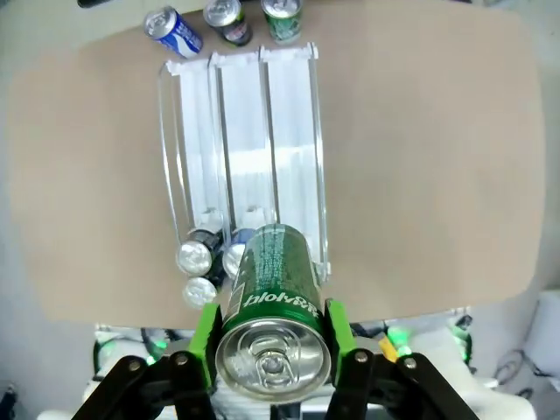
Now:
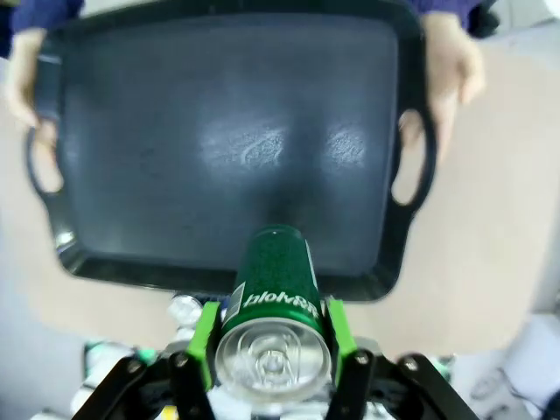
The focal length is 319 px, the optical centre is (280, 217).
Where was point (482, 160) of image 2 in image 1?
[464, 101]
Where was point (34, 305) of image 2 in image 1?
[42, 298]
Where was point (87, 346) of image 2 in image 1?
[97, 345]
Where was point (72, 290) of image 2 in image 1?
[80, 274]
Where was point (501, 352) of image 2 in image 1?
[519, 333]
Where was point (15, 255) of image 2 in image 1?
[23, 245]
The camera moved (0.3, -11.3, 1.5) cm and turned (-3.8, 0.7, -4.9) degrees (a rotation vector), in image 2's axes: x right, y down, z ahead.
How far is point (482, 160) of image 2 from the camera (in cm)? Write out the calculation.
In image 1: (464, 101)
Lens distortion: too large to triangulate
Depth by eye ≈ 44.6 cm
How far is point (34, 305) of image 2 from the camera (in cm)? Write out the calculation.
In image 1: (42, 298)
Lens distortion: too large to triangulate
Depth by eye ≈ 60.9 cm
